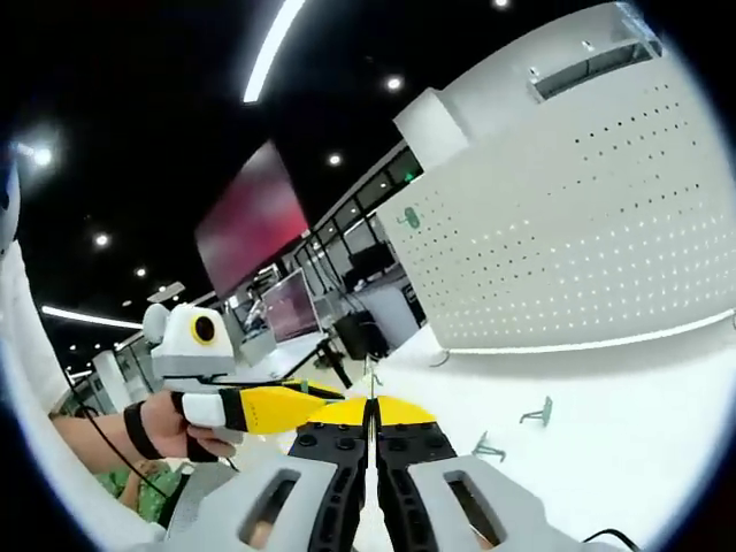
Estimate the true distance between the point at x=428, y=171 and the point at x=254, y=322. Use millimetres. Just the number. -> 4520
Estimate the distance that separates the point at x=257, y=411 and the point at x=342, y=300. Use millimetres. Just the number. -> 3036
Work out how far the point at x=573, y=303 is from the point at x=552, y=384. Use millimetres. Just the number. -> 128
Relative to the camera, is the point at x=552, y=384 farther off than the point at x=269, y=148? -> no
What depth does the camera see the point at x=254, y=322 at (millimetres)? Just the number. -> 4165
